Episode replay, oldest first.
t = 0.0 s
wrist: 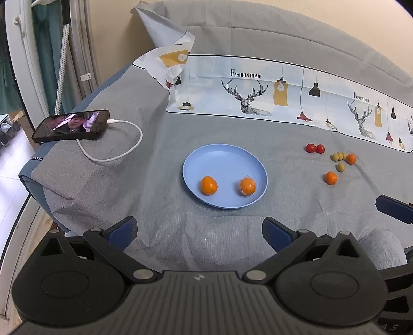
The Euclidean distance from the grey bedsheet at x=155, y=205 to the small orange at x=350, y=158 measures 24.5 inches.
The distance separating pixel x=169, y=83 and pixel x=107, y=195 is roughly 20.2 inches.
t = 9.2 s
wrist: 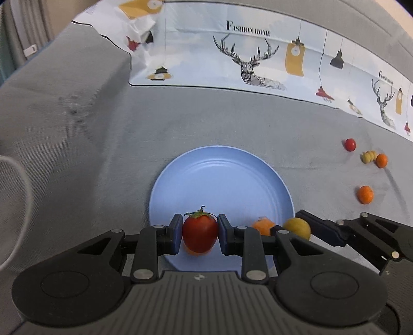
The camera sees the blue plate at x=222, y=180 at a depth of 10.9 inches.
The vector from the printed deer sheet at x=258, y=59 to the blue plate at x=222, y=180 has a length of 16.0 inches.
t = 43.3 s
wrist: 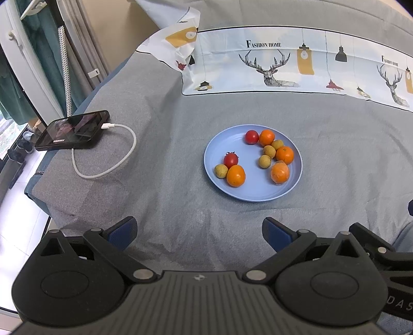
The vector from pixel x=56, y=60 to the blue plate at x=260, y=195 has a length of 35.0 inches.
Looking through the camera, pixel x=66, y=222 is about 7.7 inches away.
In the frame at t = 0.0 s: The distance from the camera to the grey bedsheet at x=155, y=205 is 15.1 inches.
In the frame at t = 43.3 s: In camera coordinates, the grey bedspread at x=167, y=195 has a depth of 14.2 inches.
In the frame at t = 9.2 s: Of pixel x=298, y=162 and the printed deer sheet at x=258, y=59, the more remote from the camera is the printed deer sheet at x=258, y=59.
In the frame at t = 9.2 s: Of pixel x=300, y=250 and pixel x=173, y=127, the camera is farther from pixel x=173, y=127.
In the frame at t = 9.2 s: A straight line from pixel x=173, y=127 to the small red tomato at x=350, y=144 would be 15.8 inches long.
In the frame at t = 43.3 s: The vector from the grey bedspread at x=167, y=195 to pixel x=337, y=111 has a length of 20.7 inches.
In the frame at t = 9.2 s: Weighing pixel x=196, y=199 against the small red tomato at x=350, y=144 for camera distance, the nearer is pixel x=196, y=199.
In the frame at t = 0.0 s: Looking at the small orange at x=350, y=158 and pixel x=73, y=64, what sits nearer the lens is the small orange at x=350, y=158.
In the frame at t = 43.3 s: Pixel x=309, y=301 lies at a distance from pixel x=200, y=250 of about 10.6 inches.
